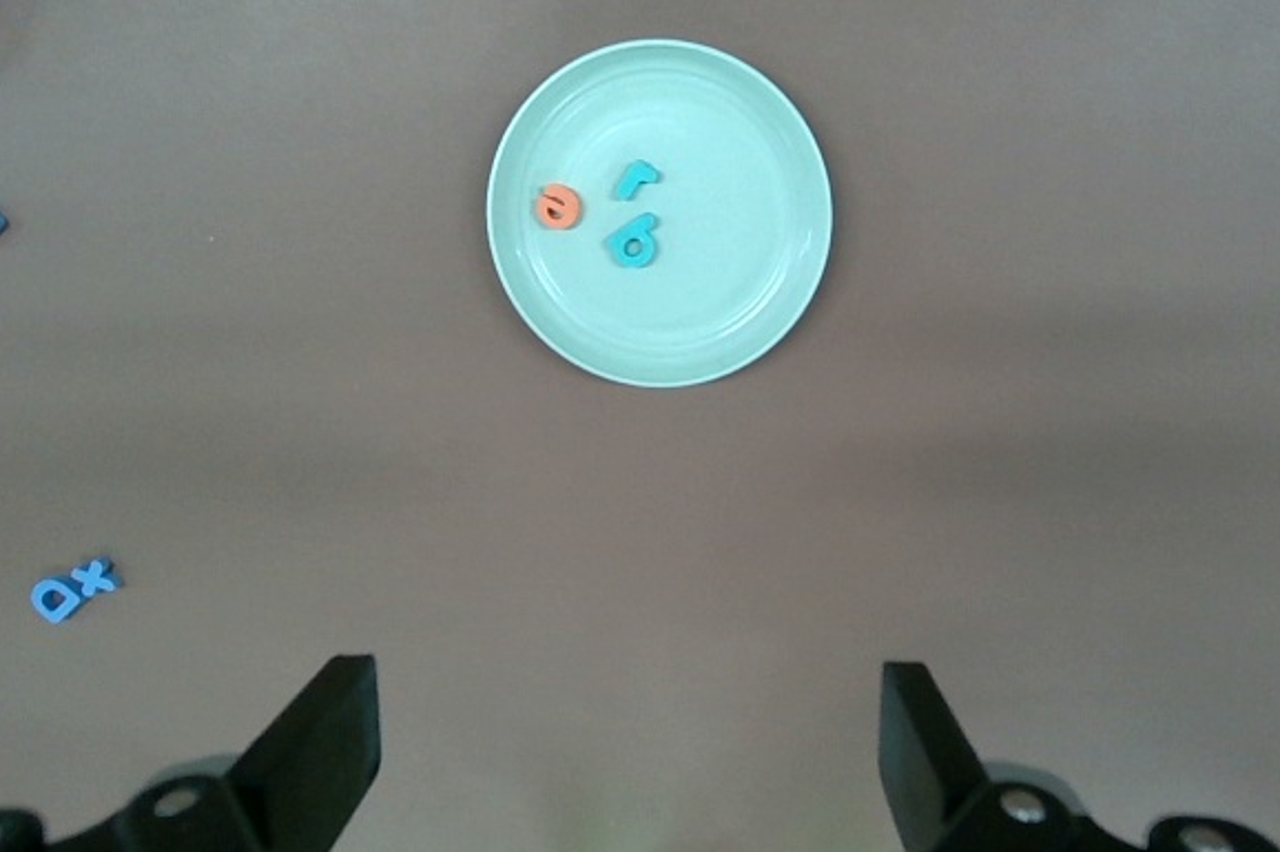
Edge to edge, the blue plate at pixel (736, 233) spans 7.8 inches.
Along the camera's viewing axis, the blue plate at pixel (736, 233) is 20.2 inches out.
